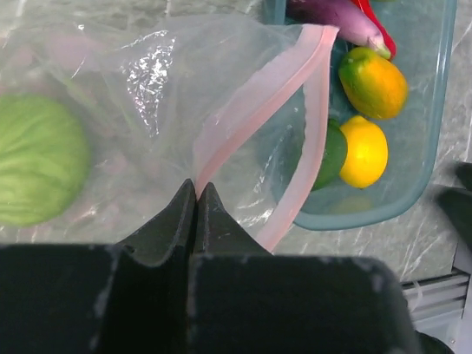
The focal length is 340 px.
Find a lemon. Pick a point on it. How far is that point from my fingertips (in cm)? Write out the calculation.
Where the fingertips would meet: pixel (201, 188), depth ≈ 14.9 cm
Lemon: pixel (365, 163), depth ≈ 41.3 cm
Forward = object depth - fingertip depth = 41.3 - 14.9 = 26.4 cm
Right of the fingertips ≈ 19.0 cm
Down from the fingertips ≈ 0.1 cm
Distance = √(forward² + right² + down²) = √(26.4² + 19.0² + 0.1²) = 32.5 cm
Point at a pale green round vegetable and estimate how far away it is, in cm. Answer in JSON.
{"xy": [18, 156], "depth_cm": 25.0}
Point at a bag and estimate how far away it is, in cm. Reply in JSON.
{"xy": [173, 101], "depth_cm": 34.4}
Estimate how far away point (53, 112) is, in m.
0.28
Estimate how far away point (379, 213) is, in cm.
39.8
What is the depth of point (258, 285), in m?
0.03
